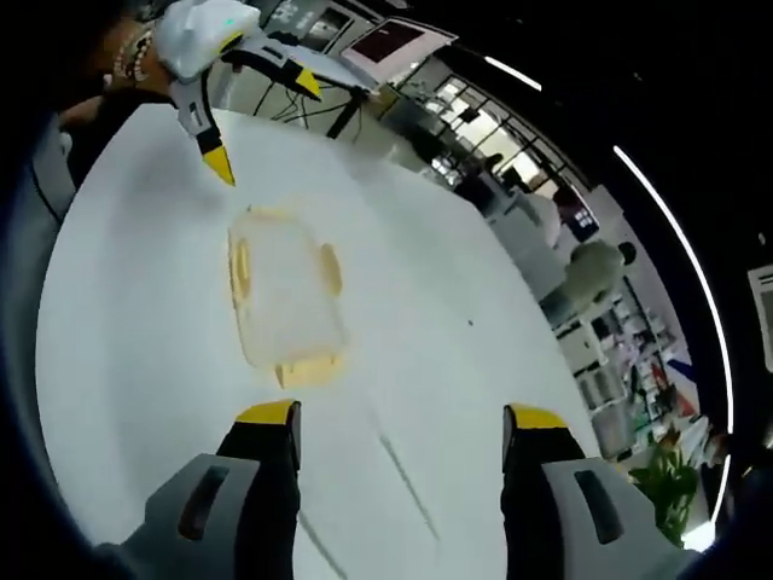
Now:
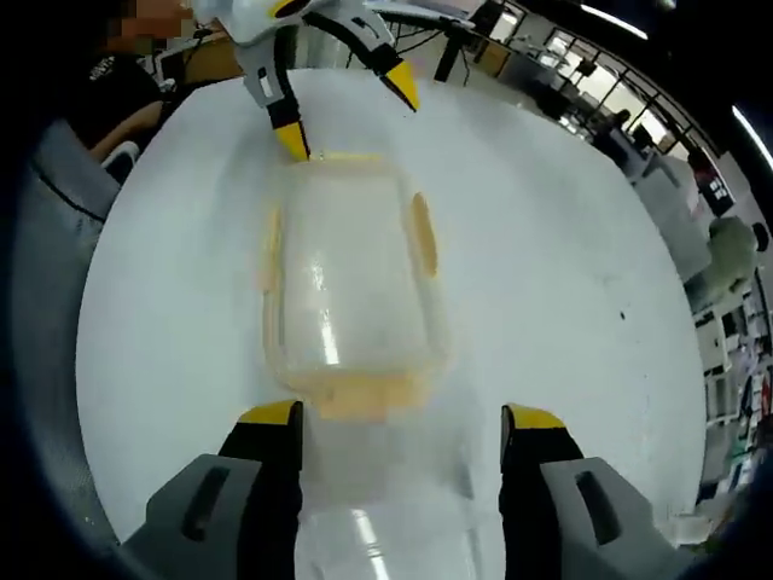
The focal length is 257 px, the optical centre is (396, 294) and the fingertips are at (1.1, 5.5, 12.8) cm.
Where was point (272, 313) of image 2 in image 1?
[244, 318]
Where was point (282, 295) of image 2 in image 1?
[248, 306]
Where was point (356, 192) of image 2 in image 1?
[281, 238]
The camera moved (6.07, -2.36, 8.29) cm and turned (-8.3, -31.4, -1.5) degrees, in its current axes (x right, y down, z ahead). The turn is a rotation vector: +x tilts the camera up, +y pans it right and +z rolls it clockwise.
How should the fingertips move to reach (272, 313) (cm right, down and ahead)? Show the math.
Same point in image 1: (244, 318)
Lens distortion: too large to triangulate
Depth ≈ 14.4 cm
Right of the camera ≈ -7.6 cm
Down from the camera ≈ 1.2 cm
From the fingertips = (right, down, depth) - fingertips = (-7.6, 1.2, 14.4) - (1.1, 5.5, 12.8) = (-8.7, -4.3, 1.6) cm
Between the fingers? no
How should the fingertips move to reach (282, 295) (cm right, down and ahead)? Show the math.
Same point in image 1: (248, 306)
Lens distortion: too large to triangulate
Depth ≈ 15.0 cm
Right of the camera ≈ -7.2 cm
Down from the camera ≈ 0.1 cm
From the fingertips = (right, down, depth) - fingertips = (-7.2, 0.1, 15.0) - (1.1, 5.5, 12.8) = (-8.3, -5.4, 2.2) cm
Between the fingers? no
